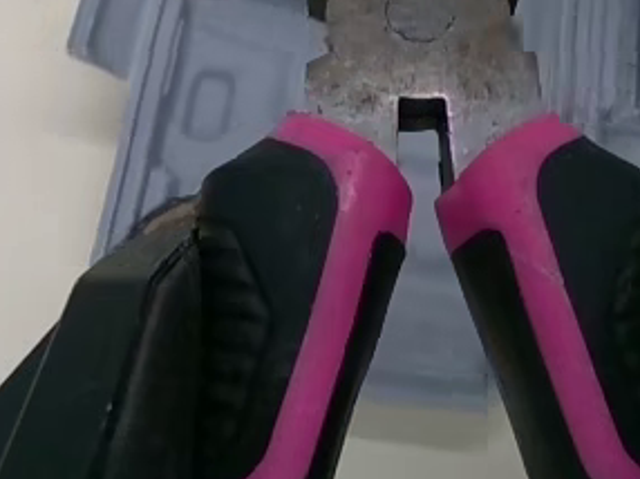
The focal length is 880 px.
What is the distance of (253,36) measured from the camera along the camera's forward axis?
0.269m

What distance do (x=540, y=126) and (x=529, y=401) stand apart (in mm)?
26

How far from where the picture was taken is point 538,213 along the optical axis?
0.079 metres

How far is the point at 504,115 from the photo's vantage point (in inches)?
3.43

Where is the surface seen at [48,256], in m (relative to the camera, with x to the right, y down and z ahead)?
(-0.080, 0.005, 0.265)

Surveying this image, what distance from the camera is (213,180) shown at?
87mm

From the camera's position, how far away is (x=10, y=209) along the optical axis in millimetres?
270

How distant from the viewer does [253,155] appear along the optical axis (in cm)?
8.8

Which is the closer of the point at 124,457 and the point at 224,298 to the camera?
the point at 124,457

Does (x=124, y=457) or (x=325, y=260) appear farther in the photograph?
(x=325, y=260)

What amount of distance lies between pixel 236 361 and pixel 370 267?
0.015 m

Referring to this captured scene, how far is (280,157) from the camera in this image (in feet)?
0.283

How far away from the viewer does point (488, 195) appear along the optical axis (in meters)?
0.081

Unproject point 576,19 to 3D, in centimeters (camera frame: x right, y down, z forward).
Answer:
(7.5, -6.4, 25.1)

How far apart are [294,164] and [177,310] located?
0.020m

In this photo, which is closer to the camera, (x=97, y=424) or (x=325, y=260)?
(x=97, y=424)

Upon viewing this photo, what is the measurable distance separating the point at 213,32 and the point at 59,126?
0.185ft

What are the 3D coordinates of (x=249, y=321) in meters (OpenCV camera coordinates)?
(-0.006, 0.007, 0.079)

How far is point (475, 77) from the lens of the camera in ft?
0.293

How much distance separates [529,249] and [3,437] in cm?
4.5
